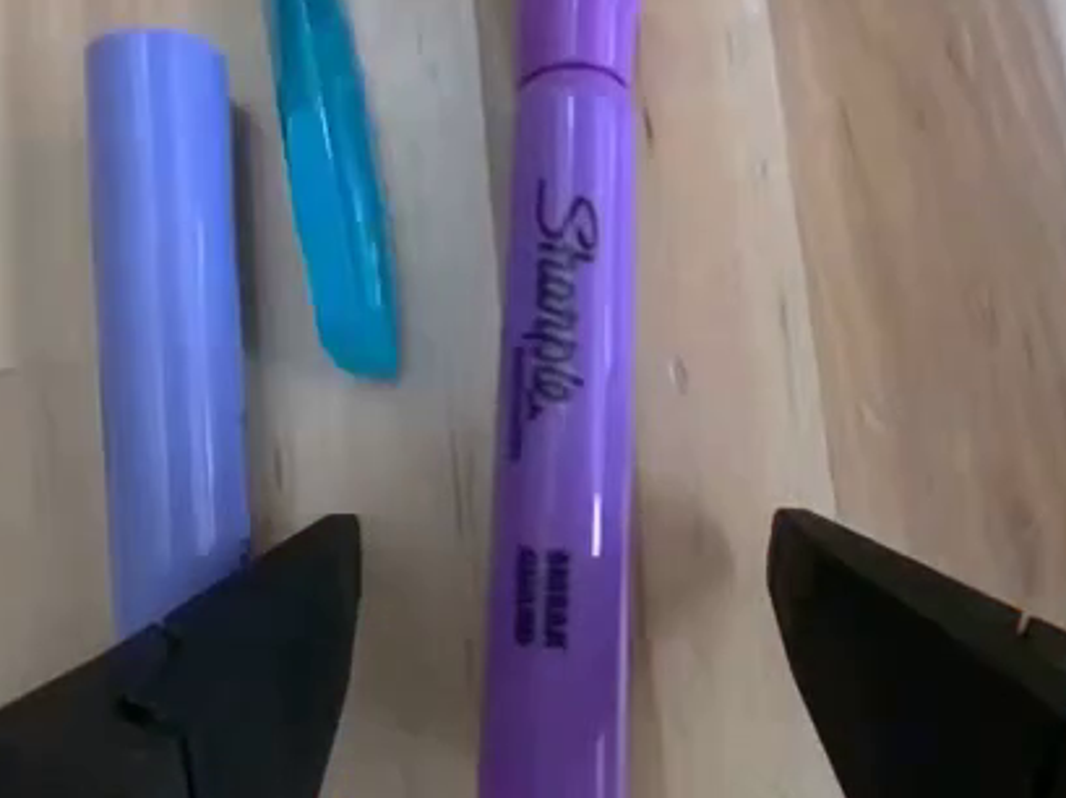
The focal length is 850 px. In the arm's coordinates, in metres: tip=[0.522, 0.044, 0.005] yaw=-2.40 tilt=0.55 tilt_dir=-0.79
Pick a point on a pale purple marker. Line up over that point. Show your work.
Pale purple marker: pixel (168, 293)
Going straight down, the gripper lands at: (578, 543)
Error right in the image ~ -0.049 m
Error up in the image ~ 0.028 m
Image right, in the arm's axes = (cos(yaw), sin(yaw)) = (cos(-2.40), sin(-2.40)) = (-0.737, -0.675)
Image up, in the arm's axes = (-sin(yaw), cos(yaw)) = (0.675, -0.737)
Move = error right * image right + error up * image up = -0.049 * (-0.737, -0.675) + 0.028 * (0.675, -0.737) = (0.055, 0.012) m
New position = tip + move = (0.522, 0.044) + (0.055, 0.012) = (0.577, 0.056) m
Length of the move = sqrt(0.055**2 + 0.012**2) = 0.056 m
Lined up before moving (within 0.02 m)? 0.056 >= 0.02, so no
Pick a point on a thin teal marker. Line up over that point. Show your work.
Thin teal marker: pixel (329, 165)
Going straight down, the gripper lands at: (578, 543)
Error right in the image ~ -0.031 m
Error up in the image ~ 0.047 m
Image right, in the arm's axes = (cos(yaw), sin(yaw)) = (cos(-2.40), sin(-2.40)) = (-0.737, -0.675)
Image up, in the arm's axes = (-sin(yaw), cos(yaw)) = (0.675, -0.737)
Move = error right * image right + error up * image up = -0.031 * (-0.737, -0.675) + 0.047 * (0.675, -0.737) = (0.055, -0.014) m
New position = tip + move = (0.522, 0.044) + (0.055, -0.014) = (0.577, 0.030) m
Length of the move = sqrt(0.055**2 + (-0.014)**2) = 0.057 m
Lined up before moving (within 0.02 m)? 0.057 >= 0.02, so no
